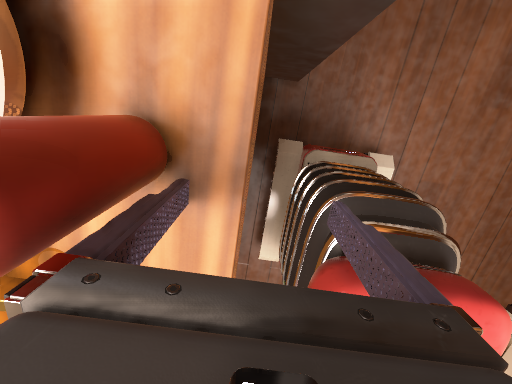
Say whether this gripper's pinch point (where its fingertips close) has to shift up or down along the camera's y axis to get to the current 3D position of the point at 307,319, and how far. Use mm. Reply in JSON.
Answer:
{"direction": "down", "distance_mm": 27}

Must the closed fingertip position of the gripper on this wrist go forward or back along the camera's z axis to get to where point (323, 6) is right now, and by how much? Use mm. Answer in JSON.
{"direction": "forward", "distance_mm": 113}

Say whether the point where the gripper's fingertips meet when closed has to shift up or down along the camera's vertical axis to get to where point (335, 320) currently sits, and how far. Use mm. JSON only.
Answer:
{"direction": "down", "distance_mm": 28}

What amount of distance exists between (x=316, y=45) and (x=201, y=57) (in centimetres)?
41.3

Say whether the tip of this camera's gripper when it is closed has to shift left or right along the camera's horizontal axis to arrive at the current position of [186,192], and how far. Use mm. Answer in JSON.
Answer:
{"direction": "left", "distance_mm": 64}

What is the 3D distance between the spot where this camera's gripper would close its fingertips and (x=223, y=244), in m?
0.06

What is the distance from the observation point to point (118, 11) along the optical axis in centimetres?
16.8

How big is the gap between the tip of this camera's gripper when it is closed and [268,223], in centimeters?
86.6

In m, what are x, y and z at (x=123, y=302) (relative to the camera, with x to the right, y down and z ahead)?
(-0.035, 0.030, 0.061)

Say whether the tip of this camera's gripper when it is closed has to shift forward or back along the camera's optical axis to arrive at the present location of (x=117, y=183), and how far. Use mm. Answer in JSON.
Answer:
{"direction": "back", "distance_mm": 78}

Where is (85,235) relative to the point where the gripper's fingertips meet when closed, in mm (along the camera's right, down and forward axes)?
(-176, 35, 23)

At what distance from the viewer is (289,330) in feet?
0.20

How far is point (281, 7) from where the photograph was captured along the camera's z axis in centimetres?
34.3

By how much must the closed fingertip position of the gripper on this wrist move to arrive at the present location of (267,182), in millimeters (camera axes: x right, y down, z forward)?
(55, -58, 949)

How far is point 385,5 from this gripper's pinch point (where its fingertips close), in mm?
310

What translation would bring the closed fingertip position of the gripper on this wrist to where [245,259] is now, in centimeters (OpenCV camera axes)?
(-6.4, 37.8, 110.2)

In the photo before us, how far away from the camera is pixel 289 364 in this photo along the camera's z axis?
0.05 meters

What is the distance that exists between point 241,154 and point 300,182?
62.4cm

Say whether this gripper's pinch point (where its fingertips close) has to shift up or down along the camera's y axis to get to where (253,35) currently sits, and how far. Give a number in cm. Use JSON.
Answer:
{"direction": "up", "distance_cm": 12.7}

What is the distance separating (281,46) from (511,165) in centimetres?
132.7
